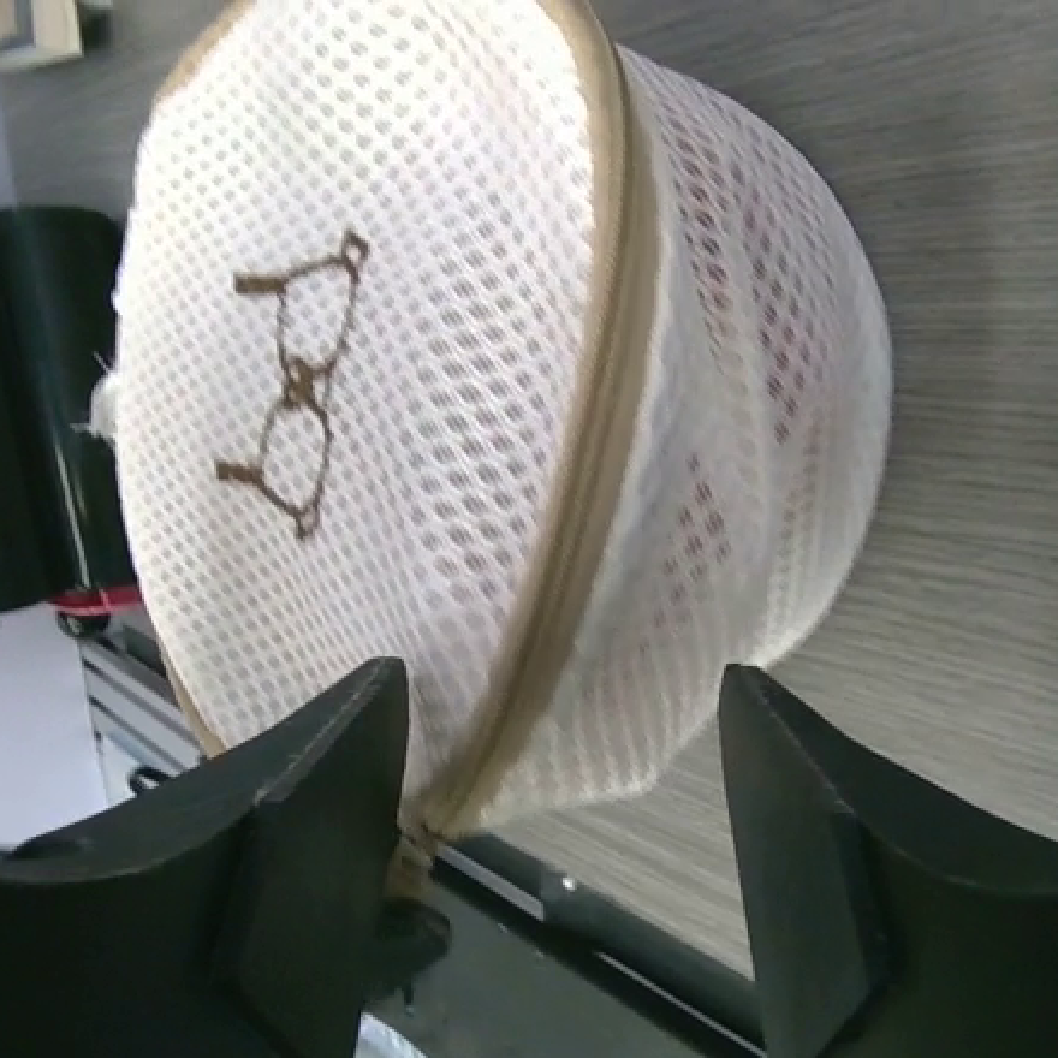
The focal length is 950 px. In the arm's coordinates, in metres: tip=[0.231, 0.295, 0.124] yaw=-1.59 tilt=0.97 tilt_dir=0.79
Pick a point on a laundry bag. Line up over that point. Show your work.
Laundry bag: pixel (496, 385)
Where the gripper would land: (560, 689)
Gap right in the image ~ -0.011 m
Gap up in the image ~ 0.047 m
Image right, in the arm's axes = (cos(yaw), sin(yaw)) = (cos(-1.59), sin(-1.59)) = (-0.019, -1.000)
Image up, in the arm's axes = (-sin(yaw), cos(yaw)) = (1.000, -0.019)
Move = gap right * image right + gap up * image up = -0.011 * (-0.019, -1.000) + 0.047 * (1.000, -0.019) = (0.047, 0.010) m
Target = tip + move = (0.231, 0.295) + (0.047, 0.010) = (0.278, 0.305) m
Length of the move = sqrt(0.047**2 + 0.010**2) = 0.048 m
Already lined up (within 0.02 m)? 0.048 >= 0.02, so no
